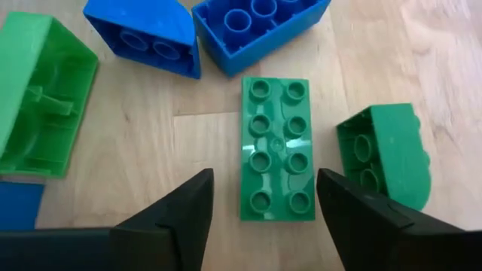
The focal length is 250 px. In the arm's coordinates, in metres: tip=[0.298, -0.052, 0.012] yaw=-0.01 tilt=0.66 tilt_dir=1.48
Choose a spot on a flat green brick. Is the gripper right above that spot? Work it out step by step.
Flat green brick: at (275, 147)
Where the gripper would land: (266, 179)
Error right in the image ≈ 0.003 m
Error up in the image ≈ 0.012 m
Image right, in the arm's axes = (cos(yaw), sin(yaw)) = (cos(-0.01), sin(-0.01)) = (1.000, -0.010)
Image up, in the arm's axes = (-sin(yaw), cos(yaw)) = (0.010, 1.000)
Move = error right · image right + error up · image up = 0.003 · (1.000, -0.010) + 0.012 · (0.010, 1.000) = (0.003, 0.012) m
New position = tip + move = (0.298, -0.052) + (0.003, 0.012) = (0.301, -0.040) m
Distance to move = √(0.003² + 0.012²) = 0.012 m
Lined up (within 0.02 m)? 0.012 < 0.02, so yes
